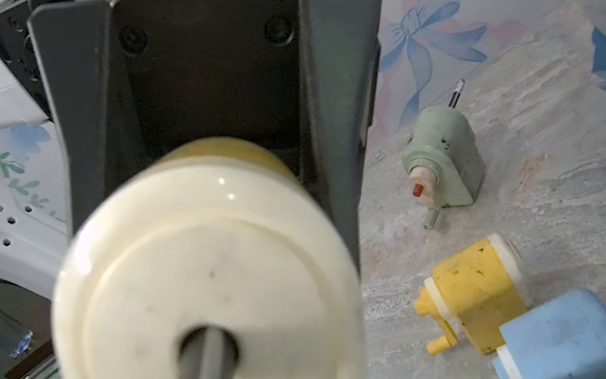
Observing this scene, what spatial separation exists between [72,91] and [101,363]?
6.7 cm

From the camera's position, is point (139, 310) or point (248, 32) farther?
point (248, 32)

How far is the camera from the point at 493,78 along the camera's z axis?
665 mm

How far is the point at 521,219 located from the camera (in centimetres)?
49.8

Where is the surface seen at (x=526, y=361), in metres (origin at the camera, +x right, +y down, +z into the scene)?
(0.144, 0.105, 0.324)

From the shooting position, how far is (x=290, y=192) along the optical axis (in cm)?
6.9

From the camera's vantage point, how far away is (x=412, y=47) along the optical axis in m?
0.745

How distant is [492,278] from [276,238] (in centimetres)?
35.3

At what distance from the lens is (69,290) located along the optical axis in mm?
67

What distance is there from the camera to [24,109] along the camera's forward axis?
277 millimetres

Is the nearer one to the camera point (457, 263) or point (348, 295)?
point (348, 295)

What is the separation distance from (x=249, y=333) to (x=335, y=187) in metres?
0.043

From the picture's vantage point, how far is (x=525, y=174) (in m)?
0.533

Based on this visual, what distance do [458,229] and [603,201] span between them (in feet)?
0.432

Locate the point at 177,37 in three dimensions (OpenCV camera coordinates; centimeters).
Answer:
(-3.4, -3.6, 13.8)

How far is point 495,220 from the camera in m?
0.516

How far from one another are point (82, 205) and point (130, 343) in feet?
0.141

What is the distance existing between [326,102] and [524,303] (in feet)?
1.120

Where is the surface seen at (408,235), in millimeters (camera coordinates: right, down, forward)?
(116, 50, 573)

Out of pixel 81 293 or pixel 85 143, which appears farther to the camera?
pixel 85 143

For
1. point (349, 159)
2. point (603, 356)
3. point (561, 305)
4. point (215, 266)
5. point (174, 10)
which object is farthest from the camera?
point (561, 305)

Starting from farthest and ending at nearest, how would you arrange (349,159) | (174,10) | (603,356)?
(603,356), (174,10), (349,159)

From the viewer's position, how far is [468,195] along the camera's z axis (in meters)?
0.537
